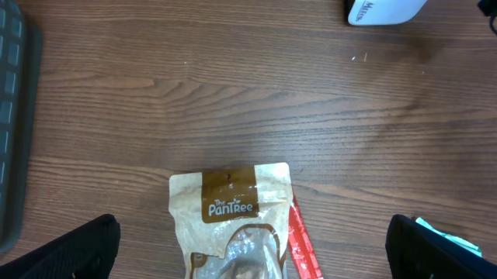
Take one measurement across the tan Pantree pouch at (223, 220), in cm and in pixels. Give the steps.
Real span ≈ 14.1 cm
Opposite edges: (175, 220), (287, 220)
Span in the image = 287 − 175 = 112 px
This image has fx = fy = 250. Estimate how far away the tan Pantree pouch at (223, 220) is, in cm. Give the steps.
Depth = focal length × real span / span in the image = 250 × 14.1 / 112 = 31.5 cm
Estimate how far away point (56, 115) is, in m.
0.35
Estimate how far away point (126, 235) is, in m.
0.33
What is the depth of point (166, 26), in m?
0.36
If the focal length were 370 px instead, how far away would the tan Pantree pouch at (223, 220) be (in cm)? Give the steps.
Depth = focal length × real span / span in the image = 370 × 14.1 / 112 = 46.6 cm
